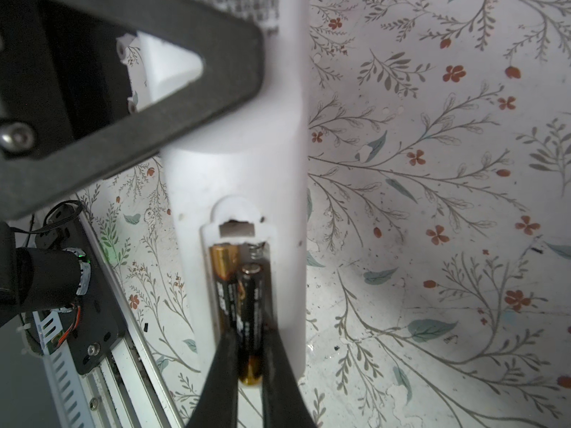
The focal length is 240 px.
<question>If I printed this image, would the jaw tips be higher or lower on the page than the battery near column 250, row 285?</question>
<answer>lower</answer>
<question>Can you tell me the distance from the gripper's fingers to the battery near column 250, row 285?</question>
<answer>27 mm</answer>
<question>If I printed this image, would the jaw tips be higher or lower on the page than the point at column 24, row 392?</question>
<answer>higher</answer>
